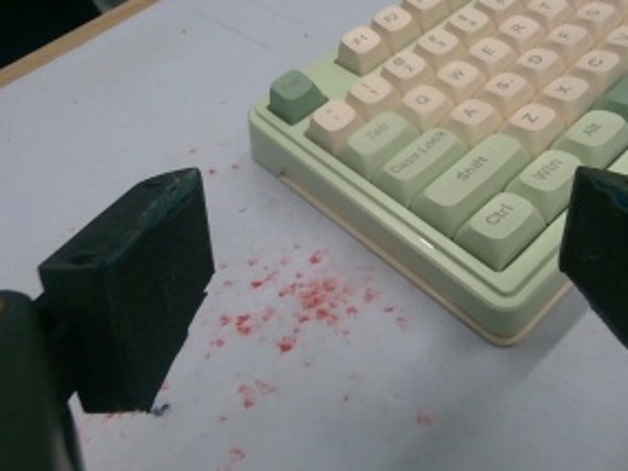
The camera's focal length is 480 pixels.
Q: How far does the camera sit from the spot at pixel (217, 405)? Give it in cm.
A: 15.9 cm
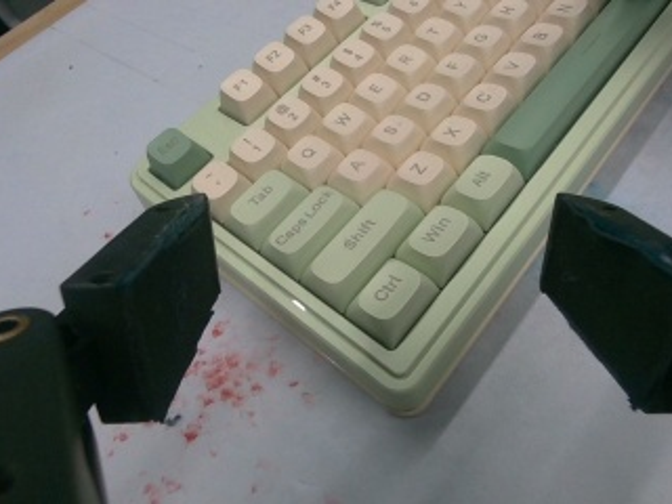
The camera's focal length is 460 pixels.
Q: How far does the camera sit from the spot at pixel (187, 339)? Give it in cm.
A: 9.3 cm
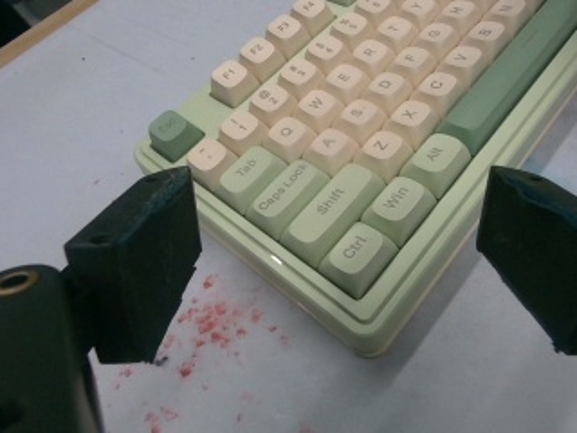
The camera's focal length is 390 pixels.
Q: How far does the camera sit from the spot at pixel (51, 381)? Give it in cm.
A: 5.4 cm
